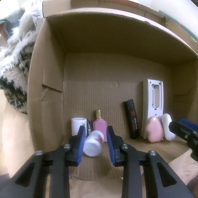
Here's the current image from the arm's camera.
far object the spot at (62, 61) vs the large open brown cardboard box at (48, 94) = the spot at (62, 61)
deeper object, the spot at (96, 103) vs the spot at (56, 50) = the spot at (96, 103)
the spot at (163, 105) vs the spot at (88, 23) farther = the spot at (163, 105)
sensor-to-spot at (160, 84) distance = 0.166 metres
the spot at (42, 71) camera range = 0.086 metres
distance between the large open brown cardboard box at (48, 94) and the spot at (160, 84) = 0.205 metres
